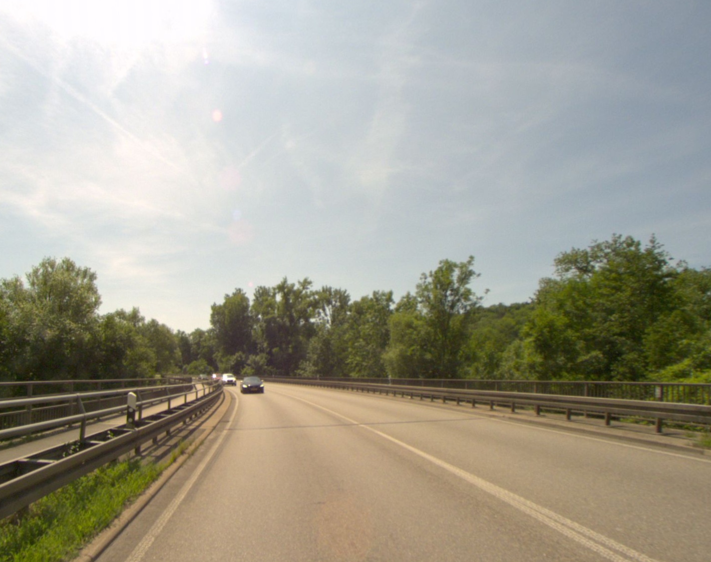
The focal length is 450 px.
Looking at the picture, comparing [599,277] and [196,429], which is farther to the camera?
[599,277]

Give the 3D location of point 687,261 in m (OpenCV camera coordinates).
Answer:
(55.97, -1.85, 93.69)

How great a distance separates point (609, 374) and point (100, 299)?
125ft

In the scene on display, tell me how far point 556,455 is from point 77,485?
8.09 m

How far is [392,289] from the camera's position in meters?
56.2

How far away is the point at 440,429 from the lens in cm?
1234

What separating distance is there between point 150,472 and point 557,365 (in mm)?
25516

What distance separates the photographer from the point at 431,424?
13386 mm

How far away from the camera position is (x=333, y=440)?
10.7 meters

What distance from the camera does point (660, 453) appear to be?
878 centimetres

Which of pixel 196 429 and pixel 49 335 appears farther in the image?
pixel 49 335

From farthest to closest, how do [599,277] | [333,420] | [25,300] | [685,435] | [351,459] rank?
[25,300]
[599,277]
[333,420]
[685,435]
[351,459]

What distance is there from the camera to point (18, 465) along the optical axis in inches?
245

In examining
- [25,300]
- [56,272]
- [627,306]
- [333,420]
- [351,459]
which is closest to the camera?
[351,459]

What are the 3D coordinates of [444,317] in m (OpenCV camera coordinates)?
(6.33, 2.99, 36.27)

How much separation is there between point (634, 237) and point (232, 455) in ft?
101

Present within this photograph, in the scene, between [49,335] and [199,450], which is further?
[49,335]

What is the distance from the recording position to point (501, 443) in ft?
32.8

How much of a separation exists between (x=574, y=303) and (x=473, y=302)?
6189 millimetres

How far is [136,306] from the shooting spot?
73.3m

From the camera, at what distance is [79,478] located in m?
4.28

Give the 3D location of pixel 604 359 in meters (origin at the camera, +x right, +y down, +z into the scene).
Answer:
(14.13, 4.89, 29.34)

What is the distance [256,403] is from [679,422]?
61.3 feet
